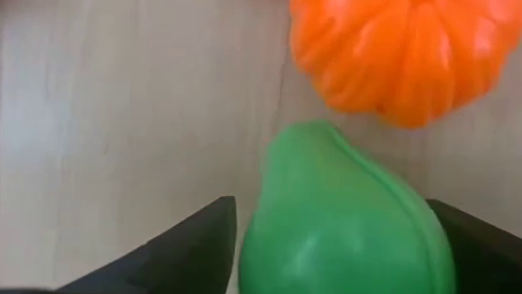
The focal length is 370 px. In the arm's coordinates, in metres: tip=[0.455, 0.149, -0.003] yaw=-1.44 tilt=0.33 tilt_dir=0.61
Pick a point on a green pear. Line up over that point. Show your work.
Green pear: pixel (344, 255)
Spot straight below the gripper: (334, 222)
Error right in the image ≈ 0.004 m
Error up in the image ≈ 0.001 m
Image right, in the arm's axes = (cos(yaw), sin(yaw)) = (cos(-1.44), sin(-1.44)) = (0.130, -0.991)
Image up, in the arm's axes = (-sin(yaw), cos(yaw)) = (0.991, 0.130)
Move = error right × image right + error up × image up = 0.004 × (0.130, -0.991) + 0.001 × (0.991, 0.130) = (0.002, -0.004) m
New position = tip + move = (0.455, 0.149) + (0.002, -0.004) = (0.457, 0.145) m
Length of the move = √(0.002² + (-0.004)²) = 0.004 m
Lined up before the move (within 0.02 m)? 0.004 < 0.02, so yes
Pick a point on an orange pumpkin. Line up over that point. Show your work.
Orange pumpkin: pixel (413, 27)
Spot straight below the gripper: (334, 222)
Error right in the image ≈ 0.017 m
Error up in the image ≈ 0.046 m
Image right, in the arm's axes = (cos(yaw), sin(yaw)) = (cos(-1.44), sin(-1.44)) = (0.130, -0.991)
Image up, in the arm's axes = (-sin(yaw), cos(yaw)) = (0.991, 0.130)
Move = error right × image right + error up × image up = 0.017 × (0.130, -0.991) + 0.046 × (0.991, 0.130) = (0.048, -0.011) m
New position = tip + move = (0.455, 0.149) + (0.048, -0.011) = (0.503, 0.138) m
Length of the move = √(0.048² + (-0.011)²) = 0.049 m
Lined up before the move (within 0.02 m)? 0.049 ≥ 0.02, so no
